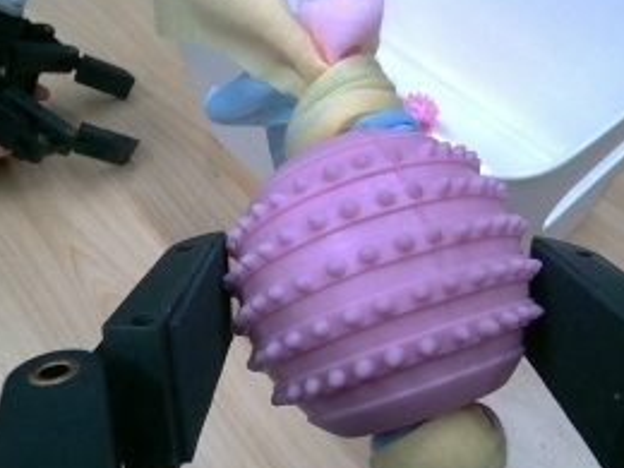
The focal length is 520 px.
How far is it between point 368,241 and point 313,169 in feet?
0.057

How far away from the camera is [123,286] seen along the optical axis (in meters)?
0.332

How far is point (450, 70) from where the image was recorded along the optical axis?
1.272ft

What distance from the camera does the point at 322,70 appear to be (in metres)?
0.106

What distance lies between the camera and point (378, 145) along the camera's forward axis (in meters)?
0.087

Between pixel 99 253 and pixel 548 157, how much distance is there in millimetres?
305

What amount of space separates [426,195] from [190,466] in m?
0.239

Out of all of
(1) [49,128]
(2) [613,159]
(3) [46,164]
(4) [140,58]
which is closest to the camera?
(2) [613,159]

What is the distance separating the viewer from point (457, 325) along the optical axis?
0.250 feet

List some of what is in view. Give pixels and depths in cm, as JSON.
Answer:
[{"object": "ball", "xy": [368, 207], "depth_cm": 8.1}, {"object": "bin", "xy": [596, 75], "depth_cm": 29.8}]

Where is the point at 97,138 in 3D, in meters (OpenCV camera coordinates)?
(-0.146, -0.065, 0.364)

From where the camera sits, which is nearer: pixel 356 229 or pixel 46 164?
pixel 356 229

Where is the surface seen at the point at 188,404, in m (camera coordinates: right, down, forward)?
(-0.018, 0.025, 0.076)

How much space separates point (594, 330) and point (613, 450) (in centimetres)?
1.7

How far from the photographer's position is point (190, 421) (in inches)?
3.01

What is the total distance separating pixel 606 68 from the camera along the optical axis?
0.953 feet

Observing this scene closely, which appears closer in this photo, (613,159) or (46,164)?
(613,159)

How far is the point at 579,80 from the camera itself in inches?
12.14
